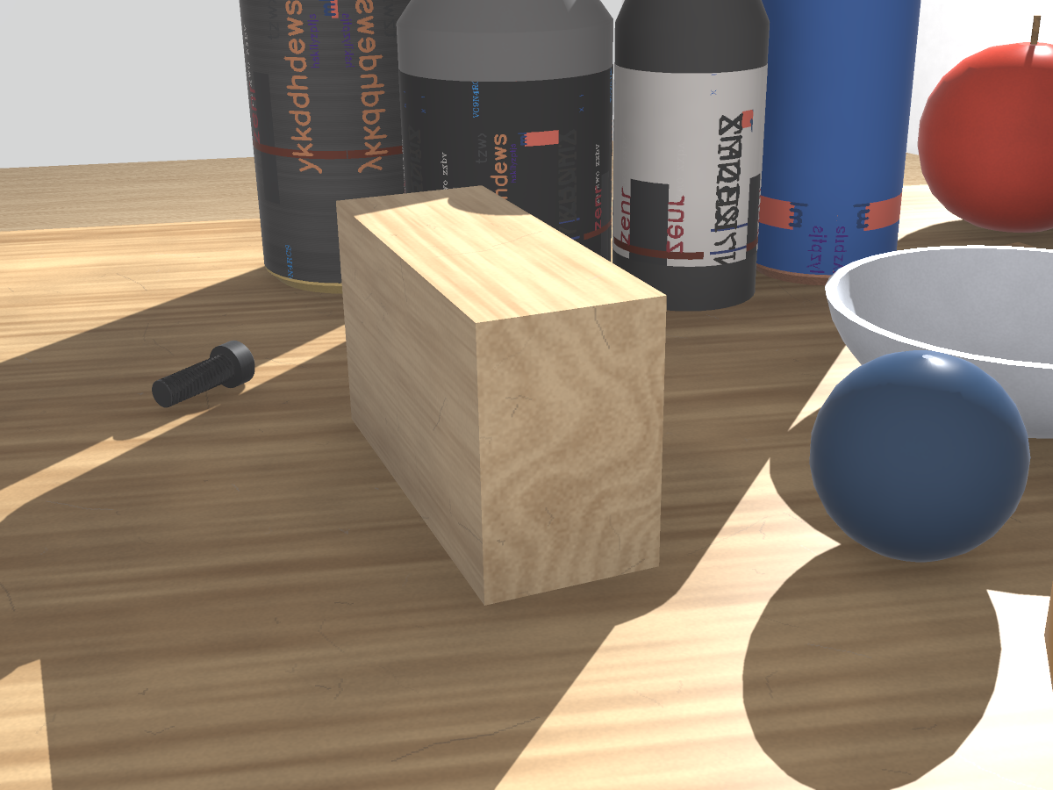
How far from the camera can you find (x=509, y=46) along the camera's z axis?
1.155 ft

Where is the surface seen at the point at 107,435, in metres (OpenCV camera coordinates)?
(-0.108, 0.010, 0.329)

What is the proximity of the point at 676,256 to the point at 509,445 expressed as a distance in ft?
0.603

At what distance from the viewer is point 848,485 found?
249 mm

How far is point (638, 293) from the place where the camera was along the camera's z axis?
24.3cm

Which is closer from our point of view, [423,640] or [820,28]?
[423,640]

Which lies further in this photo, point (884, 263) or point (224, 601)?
point (884, 263)

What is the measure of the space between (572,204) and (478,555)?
0.508 ft

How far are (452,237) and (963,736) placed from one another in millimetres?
145

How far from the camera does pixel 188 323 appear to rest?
411mm

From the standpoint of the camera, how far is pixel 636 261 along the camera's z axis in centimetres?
41.6

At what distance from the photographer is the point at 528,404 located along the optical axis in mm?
238

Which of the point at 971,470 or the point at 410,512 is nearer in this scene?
the point at 971,470

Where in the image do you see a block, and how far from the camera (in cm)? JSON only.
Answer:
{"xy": [506, 386], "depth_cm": 23.5}

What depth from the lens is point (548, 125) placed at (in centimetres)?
36.3

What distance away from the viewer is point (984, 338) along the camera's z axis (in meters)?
0.367

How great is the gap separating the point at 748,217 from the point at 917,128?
4.490 metres

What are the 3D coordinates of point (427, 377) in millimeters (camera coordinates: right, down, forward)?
(-20, -4, 263)
